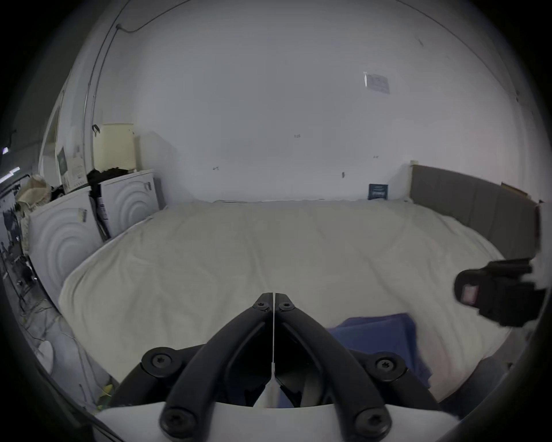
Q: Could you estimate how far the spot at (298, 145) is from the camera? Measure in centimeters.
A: 107.8
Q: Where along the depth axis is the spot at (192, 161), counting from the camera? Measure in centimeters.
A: 118.9
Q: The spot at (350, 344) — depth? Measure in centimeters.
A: 20.2
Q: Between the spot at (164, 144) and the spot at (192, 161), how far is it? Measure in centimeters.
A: 37.6
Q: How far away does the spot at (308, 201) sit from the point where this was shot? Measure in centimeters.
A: 107.4
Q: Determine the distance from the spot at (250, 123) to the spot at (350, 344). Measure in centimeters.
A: 128.9
